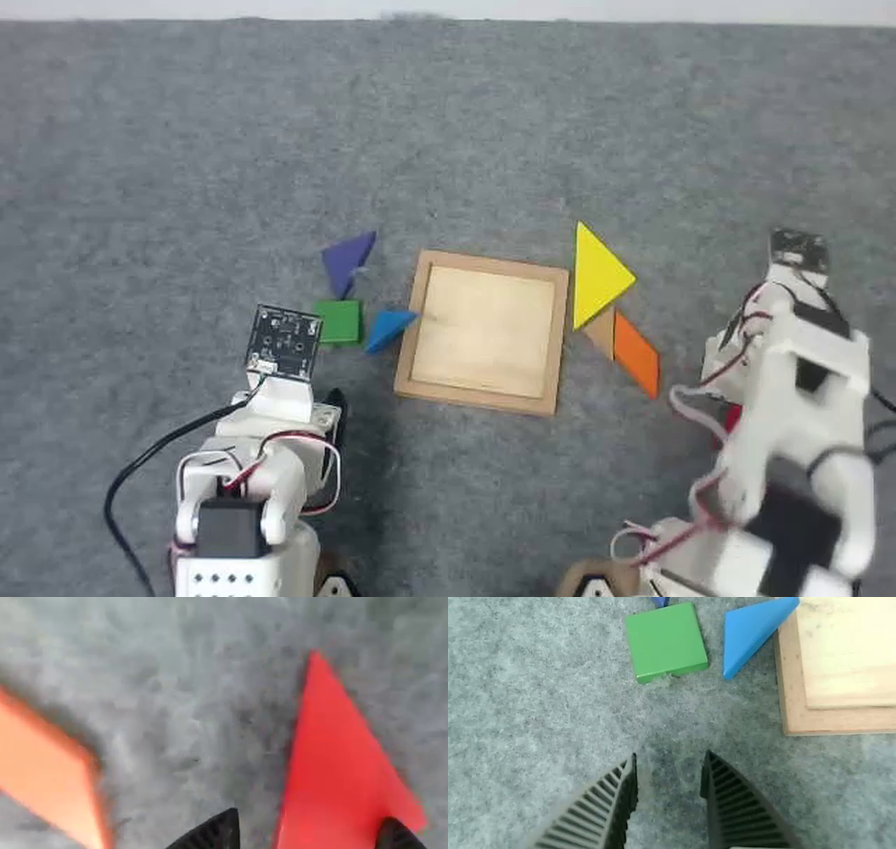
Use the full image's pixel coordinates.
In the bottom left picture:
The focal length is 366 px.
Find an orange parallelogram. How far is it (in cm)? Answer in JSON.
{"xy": [58, 769], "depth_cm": 11.5}
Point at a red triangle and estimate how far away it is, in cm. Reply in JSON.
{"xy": [338, 805], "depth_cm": 12.1}
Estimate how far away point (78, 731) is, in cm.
11.9
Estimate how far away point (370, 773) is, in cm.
11.8
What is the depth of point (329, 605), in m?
0.106
